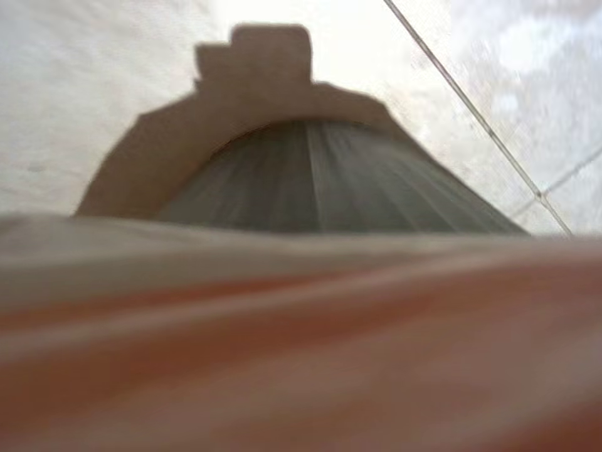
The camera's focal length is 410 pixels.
The distance from the camera to point (x=62, y=127) is 27.1 cm.
The camera sees point (x=89, y=202) at a depth of 29.2 cm.
Point (x=150, y=186) appears at a camera distance of 29.5 cm.
The distance between the lens and point (x=63, y=108) is 26.7 cm.
Point (x=492, y=94) has a depth from the camera of 28.8 cm.
In this image, the depth of point (x=504, y=84) is roughly 28.6 cm.
Point (x=173, y=40) lies at roughly 25.5 cm from the camera.
Point (x=492, y=94) and point (x=62, y=127) sit about 29.6 cm from each other.
